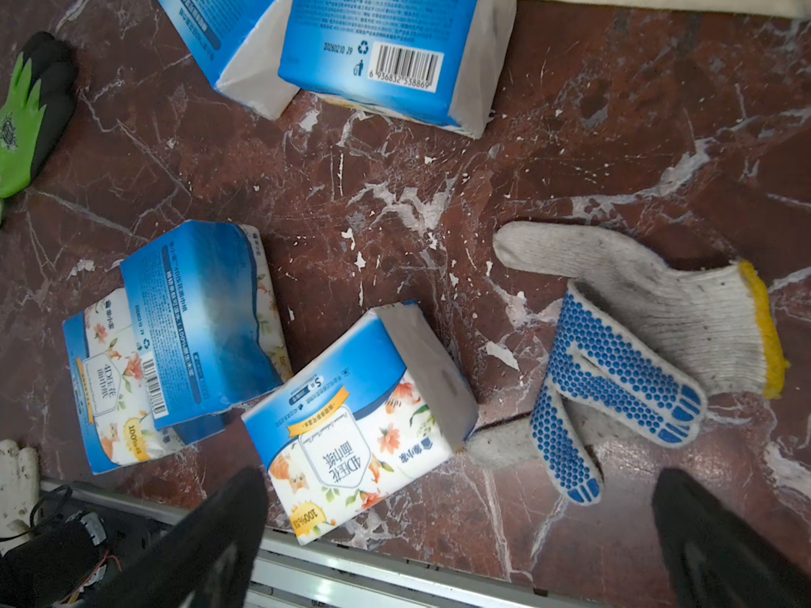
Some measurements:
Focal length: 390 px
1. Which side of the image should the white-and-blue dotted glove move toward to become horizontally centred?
Left
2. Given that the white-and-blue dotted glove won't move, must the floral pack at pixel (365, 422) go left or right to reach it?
Right
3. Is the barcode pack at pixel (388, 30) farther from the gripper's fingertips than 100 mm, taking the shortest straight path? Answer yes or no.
Yes
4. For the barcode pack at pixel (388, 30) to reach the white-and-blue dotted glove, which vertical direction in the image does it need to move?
Down
